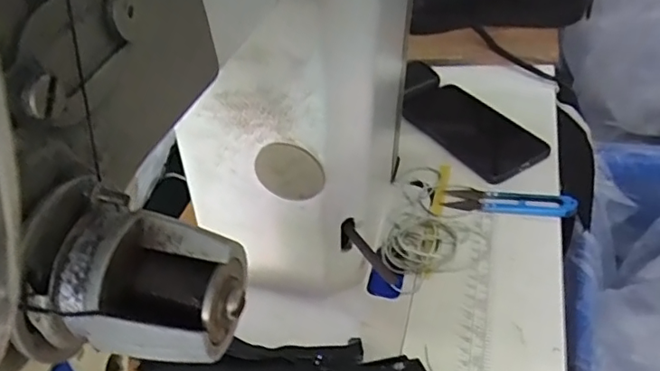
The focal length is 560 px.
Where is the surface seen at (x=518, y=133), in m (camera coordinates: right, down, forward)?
(0.202, -0.056, 0.596)

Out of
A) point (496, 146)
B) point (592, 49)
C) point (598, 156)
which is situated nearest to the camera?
point (496, 146)

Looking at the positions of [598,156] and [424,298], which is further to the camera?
[598,156]

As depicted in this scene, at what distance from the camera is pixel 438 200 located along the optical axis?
53.8cm

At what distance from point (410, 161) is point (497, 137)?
0.100 meters

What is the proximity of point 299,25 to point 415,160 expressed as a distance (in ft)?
1.083

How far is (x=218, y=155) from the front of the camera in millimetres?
374

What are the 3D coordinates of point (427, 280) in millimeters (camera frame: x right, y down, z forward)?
(81, 80, 465)

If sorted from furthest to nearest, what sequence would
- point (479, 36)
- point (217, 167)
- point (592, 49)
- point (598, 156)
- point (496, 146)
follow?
point (592, 49), point (598, 156), point (479, 36), point (496, 146), point (217, 167)

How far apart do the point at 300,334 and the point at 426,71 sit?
40.0 cm

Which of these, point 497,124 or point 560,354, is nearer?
point 560,354

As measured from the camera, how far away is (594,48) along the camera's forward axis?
104.6cm

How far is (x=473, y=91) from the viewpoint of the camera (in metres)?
0.667

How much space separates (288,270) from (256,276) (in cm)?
3.3

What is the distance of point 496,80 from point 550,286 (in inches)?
12.74

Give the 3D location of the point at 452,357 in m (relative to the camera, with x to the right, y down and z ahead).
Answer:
(0.090, 0.126, 0.410)

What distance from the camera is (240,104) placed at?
1.114 ft

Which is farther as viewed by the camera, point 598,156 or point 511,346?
point 598,156

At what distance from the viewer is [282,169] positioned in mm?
360

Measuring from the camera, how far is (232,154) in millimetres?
370

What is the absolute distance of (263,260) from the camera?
0.437 meters

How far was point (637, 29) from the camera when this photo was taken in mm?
1012

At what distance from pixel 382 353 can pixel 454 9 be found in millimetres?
560
